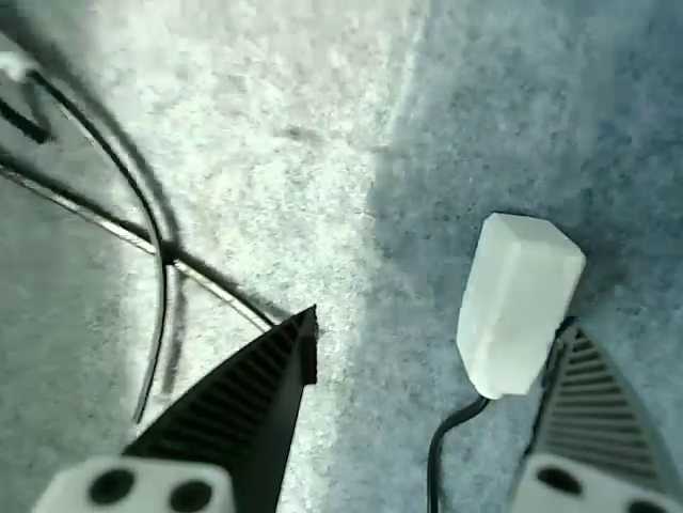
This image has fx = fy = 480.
Question: i need the depth for the point at (294, 457)
I need it in m.
Answer: 0.199

Question: Quick one: depth of the point at (548, 297)? I need it in m.
Answer: 0.128

Question: How far does the camera sit from the point at (140, 121)? I need it in m.
Answer: 0.141

Question: I'm wondering how far the point at (548, 297) is from the point at (193, 226). I need it in m.
Answer: 0.108

Question: How far away does the point at (639, 196) sit from the point where this was shot? I need it in m.
Answer: 0.144

Question: How far is the point at (294, 457) located from the point at (140, 121)? I need it in m.
Answer: 0.141

